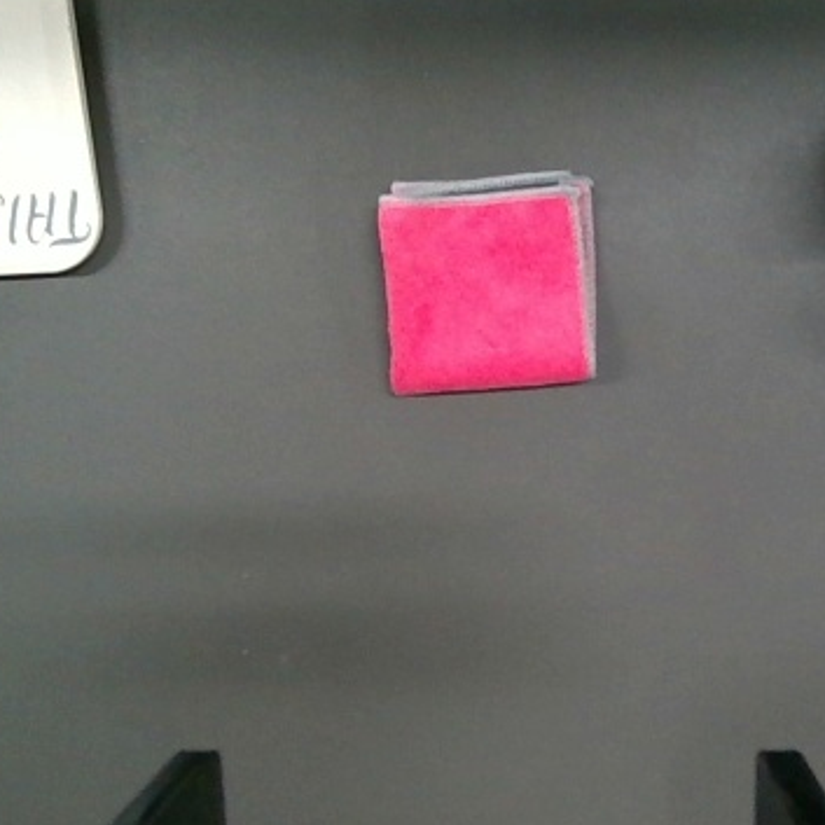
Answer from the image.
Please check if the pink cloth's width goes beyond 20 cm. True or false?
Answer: false
